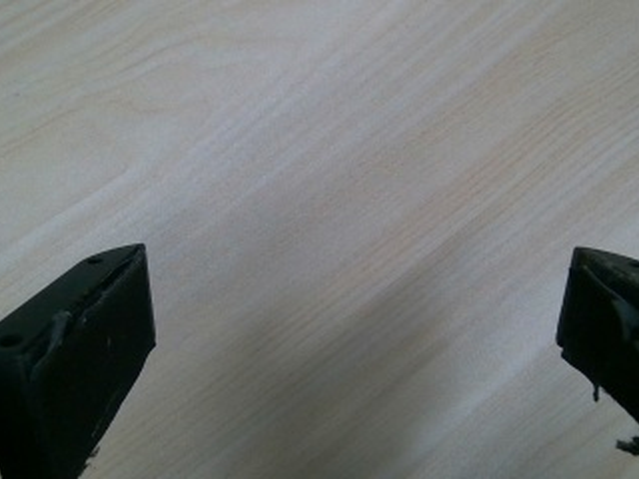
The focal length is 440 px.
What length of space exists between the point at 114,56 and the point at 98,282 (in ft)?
0.346

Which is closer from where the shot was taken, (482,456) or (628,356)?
(628,356)

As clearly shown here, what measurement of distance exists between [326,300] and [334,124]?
58mm

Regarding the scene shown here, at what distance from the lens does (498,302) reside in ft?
0.437

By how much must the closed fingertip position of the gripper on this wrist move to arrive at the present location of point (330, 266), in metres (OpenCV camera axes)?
(-0.005, 0.001, 0.020)

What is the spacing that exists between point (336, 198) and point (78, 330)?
0.088 metres

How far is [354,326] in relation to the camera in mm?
130

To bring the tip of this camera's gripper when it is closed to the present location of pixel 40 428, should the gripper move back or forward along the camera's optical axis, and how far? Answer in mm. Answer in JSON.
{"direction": "back", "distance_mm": 55}

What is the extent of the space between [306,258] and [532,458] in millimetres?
87

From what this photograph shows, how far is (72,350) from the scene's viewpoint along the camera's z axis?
0.211 feet

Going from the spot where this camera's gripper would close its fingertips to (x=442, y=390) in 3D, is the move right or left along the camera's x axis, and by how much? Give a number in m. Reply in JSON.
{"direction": "right", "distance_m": 0.027}

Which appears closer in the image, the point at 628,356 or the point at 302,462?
the point at 628,356

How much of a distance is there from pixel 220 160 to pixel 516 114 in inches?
3.94

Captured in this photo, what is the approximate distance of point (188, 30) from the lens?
0.489 feet

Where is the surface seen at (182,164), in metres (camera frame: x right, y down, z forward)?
(-0.044, -0.024, 0.139)

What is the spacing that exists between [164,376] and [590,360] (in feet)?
0.351

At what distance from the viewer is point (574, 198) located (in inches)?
5.55

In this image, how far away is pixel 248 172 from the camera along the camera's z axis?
13.9 cm

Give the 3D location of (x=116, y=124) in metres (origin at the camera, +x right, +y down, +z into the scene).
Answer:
(-0.067, -0.038, 0.141)

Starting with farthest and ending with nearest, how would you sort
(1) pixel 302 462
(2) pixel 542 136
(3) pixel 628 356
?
(2) pixel 542 136 → (1) pixel 302 462 → (3) pixel 628 356

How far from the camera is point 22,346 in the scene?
0.057 m

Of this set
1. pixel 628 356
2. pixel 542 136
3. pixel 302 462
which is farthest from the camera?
pixel 542 136

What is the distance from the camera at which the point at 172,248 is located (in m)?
0.133

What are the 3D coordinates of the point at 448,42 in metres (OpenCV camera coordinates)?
(0.045, -0.069, 0.151)

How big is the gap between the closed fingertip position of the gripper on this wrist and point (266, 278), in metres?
0.031

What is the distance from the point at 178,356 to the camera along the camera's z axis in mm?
127

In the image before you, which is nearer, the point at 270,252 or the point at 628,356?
the point at 628,356
